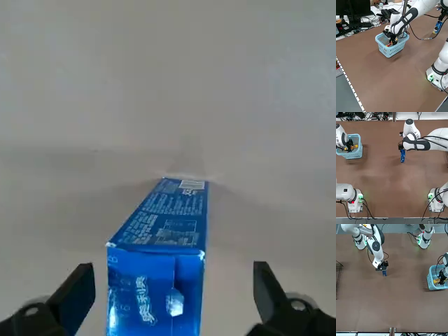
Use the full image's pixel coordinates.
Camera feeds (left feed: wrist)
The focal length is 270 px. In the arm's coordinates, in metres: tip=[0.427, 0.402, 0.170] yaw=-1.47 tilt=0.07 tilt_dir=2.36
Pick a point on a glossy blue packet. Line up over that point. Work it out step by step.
Glossy blue packet: pixel (155, 286)
Going straight down, the gripper lands at: (176, 264)
Offset right in the picture ≈ -0.010 m
Offset up in the picture ≈ -0.005 m
Picture right, in the arm's axes = (cos(yaw), sin(yaw)) = (cos(-1.47), sin(-1.47)) = (0.101, -0.995)
Picture up, in the arm's axes = (-sin(yaw), cos(yaw)) = (0.995, 0.101)
Move = offset right · picture right + offset up · picture up = -0.010 · (0.101, -0.995) + (-0.005) · (0.995, 0.101) = (-0.006, 0.009) m
New position = tip + move = (0.427, 0.402) + (-0.006, 0.009) = (0.421, 0.411) m
Length of the move = √((-0.006)² + 0.009²) = 0.011 m
Already lined up (within 0.02 m)? 0.011 < 0.02, so yes
